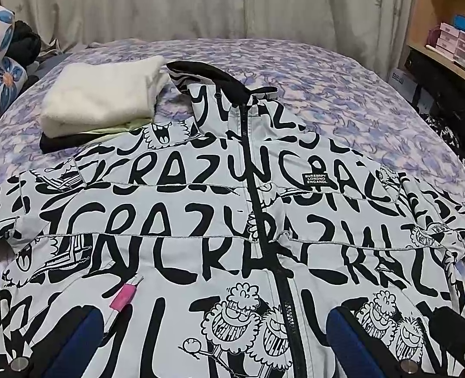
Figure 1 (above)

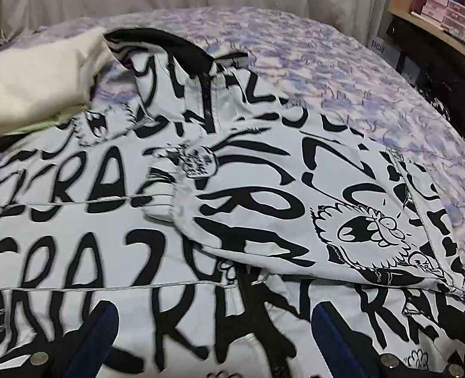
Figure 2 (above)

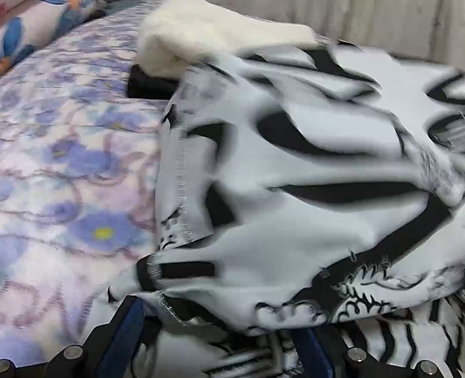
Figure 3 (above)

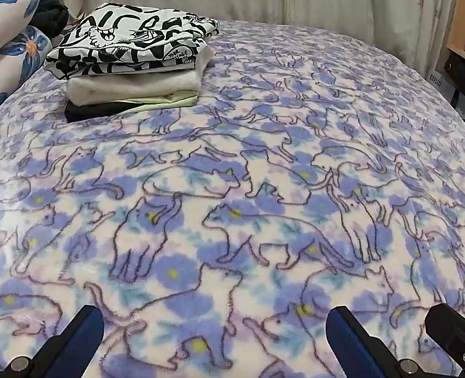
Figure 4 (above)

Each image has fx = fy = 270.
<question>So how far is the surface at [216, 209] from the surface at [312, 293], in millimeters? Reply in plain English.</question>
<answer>Best guess: 130 millimeters.</answer>
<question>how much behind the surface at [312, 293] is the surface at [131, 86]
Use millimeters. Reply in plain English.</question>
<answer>I'd say 212 millimeters.</answer>
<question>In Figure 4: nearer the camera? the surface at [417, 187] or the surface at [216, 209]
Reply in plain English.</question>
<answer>The surface at [216, 209] is nearer the lens.</answer>
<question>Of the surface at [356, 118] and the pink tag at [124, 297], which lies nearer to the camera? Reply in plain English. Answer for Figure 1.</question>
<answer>The pink tag at [124, 297] is nearer.</answer>
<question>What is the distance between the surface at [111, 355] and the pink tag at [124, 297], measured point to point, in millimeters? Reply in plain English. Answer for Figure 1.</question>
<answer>Around 63 millimeters, point to point.</answer>
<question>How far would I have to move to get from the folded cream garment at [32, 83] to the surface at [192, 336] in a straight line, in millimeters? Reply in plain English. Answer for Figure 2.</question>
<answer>451 millimeters</answer>
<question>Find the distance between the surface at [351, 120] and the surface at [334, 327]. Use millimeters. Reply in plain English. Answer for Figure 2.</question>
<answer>Looks like 445 millimeters.</answer>
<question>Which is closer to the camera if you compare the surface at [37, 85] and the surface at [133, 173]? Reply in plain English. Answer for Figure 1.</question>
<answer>Should be the surface at [133, 173].</answer>
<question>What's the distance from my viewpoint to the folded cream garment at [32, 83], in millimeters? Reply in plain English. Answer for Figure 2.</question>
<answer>Somewhere near 328 millimeters.</answer>
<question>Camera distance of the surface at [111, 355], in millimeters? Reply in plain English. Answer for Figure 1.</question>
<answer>Estimated at 183 millimeters.</answer>
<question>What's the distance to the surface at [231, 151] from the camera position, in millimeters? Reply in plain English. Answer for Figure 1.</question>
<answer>Estimated at 482 millimeters.</answer>
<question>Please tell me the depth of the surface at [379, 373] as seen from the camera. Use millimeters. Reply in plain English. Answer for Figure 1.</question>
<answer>Maybe 57 millimeters.</answer>
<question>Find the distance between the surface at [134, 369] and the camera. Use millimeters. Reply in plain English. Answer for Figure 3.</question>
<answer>Around 104 millimeters.</answer>
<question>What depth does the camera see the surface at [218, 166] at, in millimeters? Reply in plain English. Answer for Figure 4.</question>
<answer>332 millimeters from the camera.</answer>
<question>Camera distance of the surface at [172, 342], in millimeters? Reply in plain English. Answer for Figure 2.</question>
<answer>The depth is 163 millimeters.</answer>
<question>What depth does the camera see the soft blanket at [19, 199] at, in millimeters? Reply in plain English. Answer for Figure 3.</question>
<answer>About 167 millimeters.</answer>
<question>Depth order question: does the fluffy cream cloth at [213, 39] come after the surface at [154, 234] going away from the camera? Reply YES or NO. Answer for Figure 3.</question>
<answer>YES</answer>
